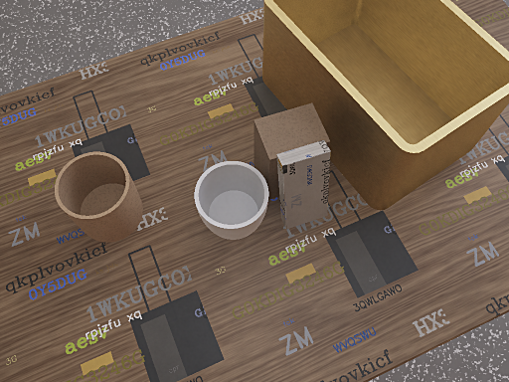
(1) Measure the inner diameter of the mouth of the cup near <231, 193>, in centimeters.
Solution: 7 centimetres
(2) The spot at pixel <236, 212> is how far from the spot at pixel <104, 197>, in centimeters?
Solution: 15 centimetres
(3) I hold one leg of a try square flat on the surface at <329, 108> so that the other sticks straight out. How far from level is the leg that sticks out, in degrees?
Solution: 0 deg
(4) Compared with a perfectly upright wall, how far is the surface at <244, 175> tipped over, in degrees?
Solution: 4 deg
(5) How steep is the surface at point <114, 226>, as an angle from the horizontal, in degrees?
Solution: 89 deg
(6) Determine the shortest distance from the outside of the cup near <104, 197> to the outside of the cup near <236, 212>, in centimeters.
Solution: 7 centimetres
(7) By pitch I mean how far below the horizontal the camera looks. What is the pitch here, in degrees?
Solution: 65 deg
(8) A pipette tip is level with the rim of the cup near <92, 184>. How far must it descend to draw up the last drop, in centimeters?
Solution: 7 centimetres
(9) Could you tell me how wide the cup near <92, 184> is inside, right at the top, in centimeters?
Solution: 7 centimetres
